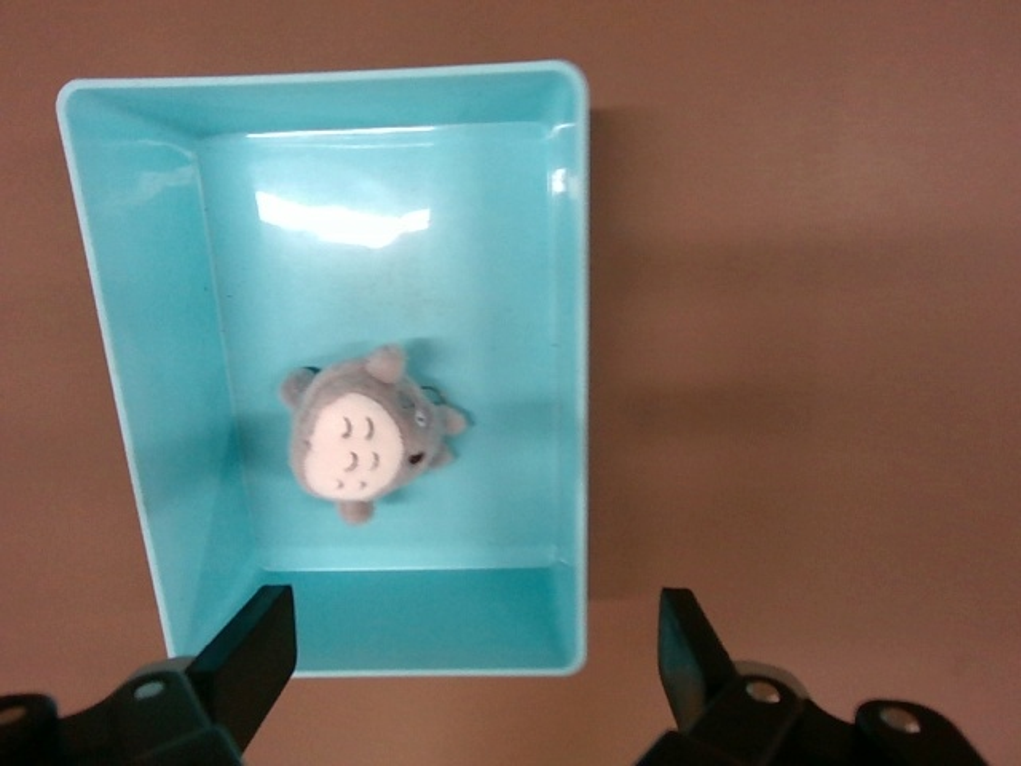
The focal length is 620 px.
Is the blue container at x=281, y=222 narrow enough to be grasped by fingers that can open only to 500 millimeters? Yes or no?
yes
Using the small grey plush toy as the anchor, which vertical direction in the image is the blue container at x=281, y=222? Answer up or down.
up
